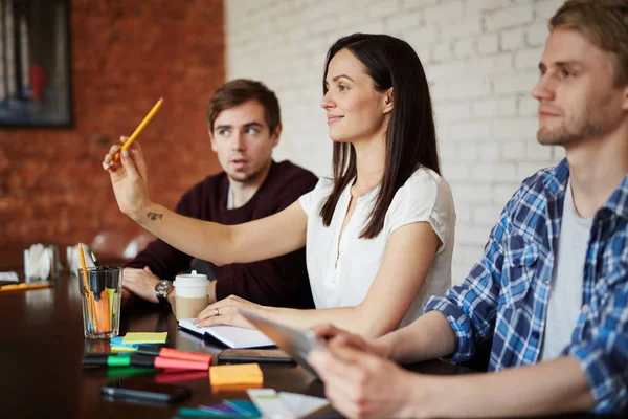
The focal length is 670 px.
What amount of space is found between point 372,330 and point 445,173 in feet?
5.71

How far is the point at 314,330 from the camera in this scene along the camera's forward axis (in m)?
1.11

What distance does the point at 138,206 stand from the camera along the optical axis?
5.70 feet

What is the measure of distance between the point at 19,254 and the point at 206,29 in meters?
2.52

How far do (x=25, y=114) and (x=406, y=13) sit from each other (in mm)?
2473

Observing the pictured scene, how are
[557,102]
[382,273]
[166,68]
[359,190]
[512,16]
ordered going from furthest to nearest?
[166,68], [512,16], [359,190], [382,273], [557,102]

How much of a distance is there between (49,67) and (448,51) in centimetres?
261

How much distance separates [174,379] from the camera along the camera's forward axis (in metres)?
1.11

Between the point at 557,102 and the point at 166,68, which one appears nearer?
the point at 557,102

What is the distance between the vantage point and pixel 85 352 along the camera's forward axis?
1291 mm

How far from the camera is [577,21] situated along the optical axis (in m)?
1.17

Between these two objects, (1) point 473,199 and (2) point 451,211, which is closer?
(2) point 451,211

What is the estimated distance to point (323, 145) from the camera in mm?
3920

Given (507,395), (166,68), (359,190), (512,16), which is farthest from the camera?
(166,68)

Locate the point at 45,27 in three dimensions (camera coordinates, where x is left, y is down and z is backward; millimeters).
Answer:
(1692, -1144, -4207)

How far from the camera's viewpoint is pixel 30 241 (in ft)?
13.7

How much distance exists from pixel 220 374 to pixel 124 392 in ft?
0.51

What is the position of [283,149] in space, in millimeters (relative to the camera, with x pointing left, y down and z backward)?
(202, -394, -4367)

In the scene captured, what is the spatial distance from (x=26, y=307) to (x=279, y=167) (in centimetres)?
104

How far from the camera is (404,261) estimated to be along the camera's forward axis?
1.46 meters

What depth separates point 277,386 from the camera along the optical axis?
107cm

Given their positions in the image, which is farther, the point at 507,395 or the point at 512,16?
the point at 512,16

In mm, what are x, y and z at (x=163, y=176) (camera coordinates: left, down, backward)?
(1056, -232, -4691)
